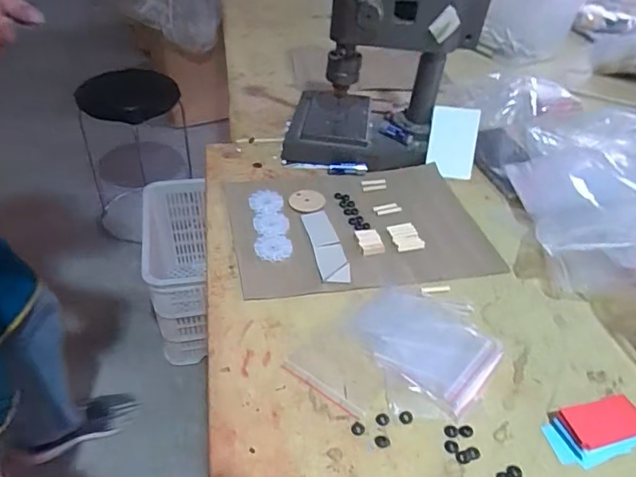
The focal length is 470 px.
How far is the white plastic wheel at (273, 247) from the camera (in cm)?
49.5
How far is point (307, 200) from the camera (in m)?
0.56
